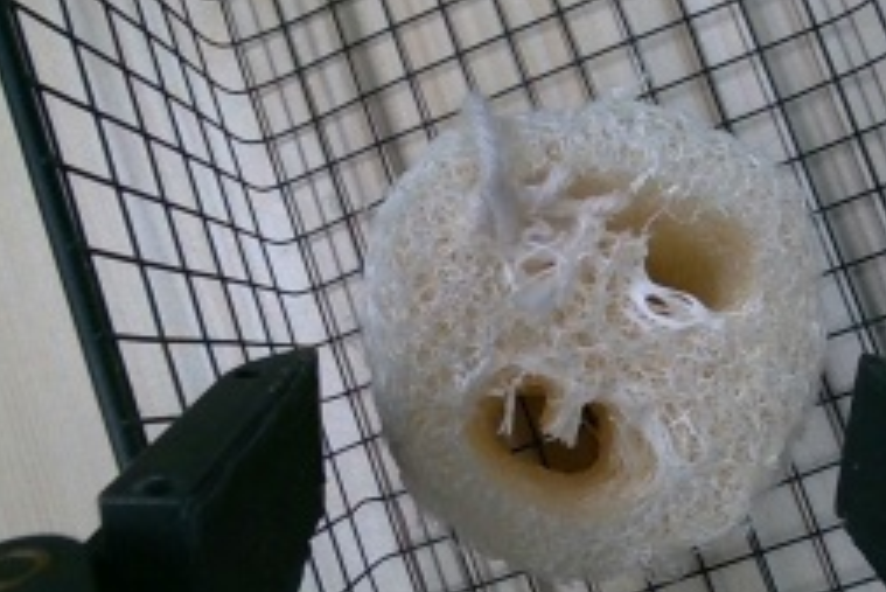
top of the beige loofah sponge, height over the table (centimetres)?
9.1 centimeters
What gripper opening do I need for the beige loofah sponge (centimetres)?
5.7 centimeters
